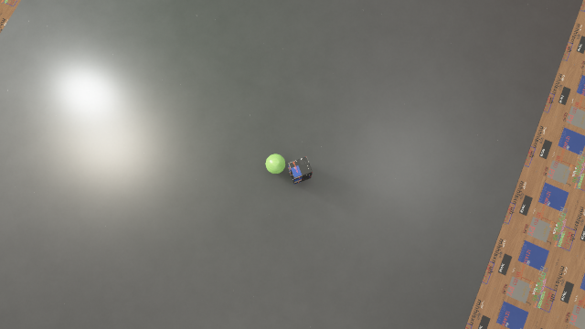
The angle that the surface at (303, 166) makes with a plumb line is 90 deg.
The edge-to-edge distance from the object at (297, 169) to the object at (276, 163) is 0.8 centimetres.
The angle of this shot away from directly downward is 11 deg.
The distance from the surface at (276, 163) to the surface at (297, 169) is 6.0 centimetres.
